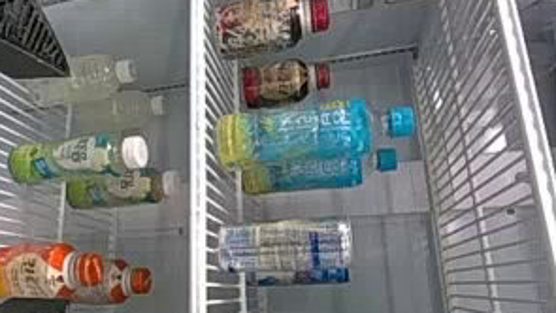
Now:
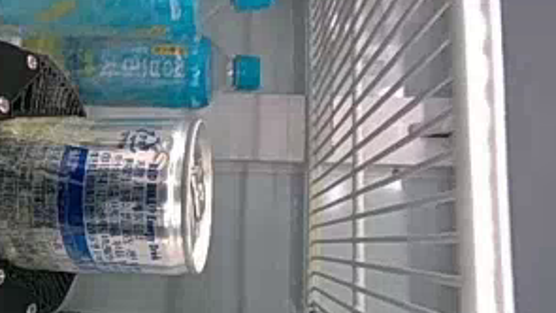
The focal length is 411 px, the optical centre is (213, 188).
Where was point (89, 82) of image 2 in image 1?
[284, 178]
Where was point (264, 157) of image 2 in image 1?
[397, 211]
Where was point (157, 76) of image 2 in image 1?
[329, 171]
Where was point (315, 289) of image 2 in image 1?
[456, 308]
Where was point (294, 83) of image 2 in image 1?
[413, 151]
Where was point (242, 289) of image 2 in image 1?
[394, 312]
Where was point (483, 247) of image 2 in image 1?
out of view
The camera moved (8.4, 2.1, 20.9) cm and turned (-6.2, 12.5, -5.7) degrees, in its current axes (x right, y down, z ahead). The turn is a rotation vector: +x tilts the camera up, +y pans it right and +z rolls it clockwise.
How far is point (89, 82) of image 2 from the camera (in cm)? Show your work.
Same point in image 1: (284, 178)
Lens distortion: small
Corrected for the turn = (284, 178) rotated by (6.2, -12.5, 5.7) degrees = (197, 136)
Shift in x = 197 - 89 = 108 px
Pixels from centre = 197 - 213 = -16 px
Depth = (focal length × move right - pixels from centre × move ahead) / shift = (411 × 8.4 - (-16) × 20.9) / 108 = (3452.4 - (-334.4)) / 108 = 3786.8 / 108 = 35.1 cm
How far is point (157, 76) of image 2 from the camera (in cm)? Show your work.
Same point in image 1: (329, 171)
Lens distortion: small
Corrected for the turn = (329, 171) rotated by (6.2, -12.5, 5.7) degrees = (240, 134)
Shift in x = 240 - 157 = 83 px
Pixels from centre = 240 - 213 = 27 px
Depth = (focal length × move right - pixels from centre × move ahead) / shift = (411 × 8.4 - 27 × 20.9) / 83 = (3452.4 - 564.3) / 83 = 2888.1 / 83 = 34.8 cm
